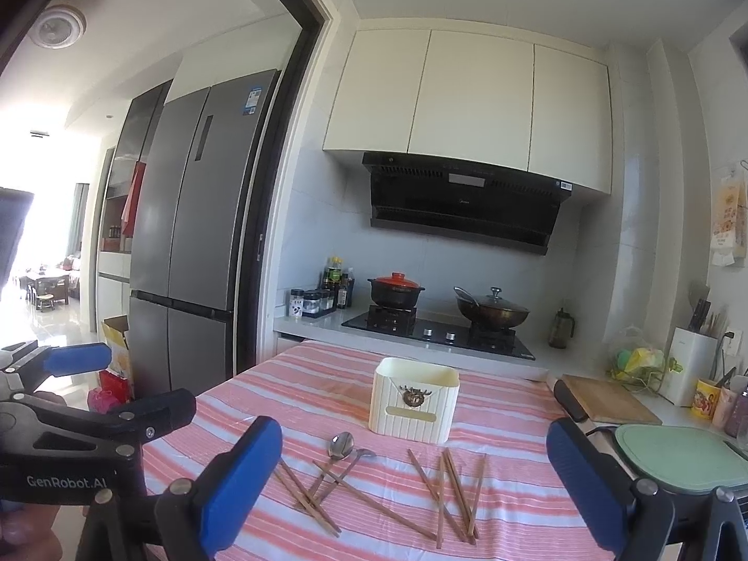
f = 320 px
**Direction in the image for moving the grey fridge at (204, 148) to the green board at (669, 445)? Answer up or down.**
Down

**Quick one: is the grey fridge at (204, 148) closer to the lens than the metal spoon at (361, 453), or farther?**
Farther

**The cream utensil holder at (414, 396) stays put; to reach it, must the grey fridge at (204, 148) move farther from the camera or closer to it?**
Closer

**Looking at the red-lidded pot at (396, 292), would the metal spoon at (361, 453) have to come closer to the camera or go farther from it to end up there?**
Farther

**Is the cream utensil holder at (414, 396) less than 23 centimeters wide from edge to edge? True or false?**
True

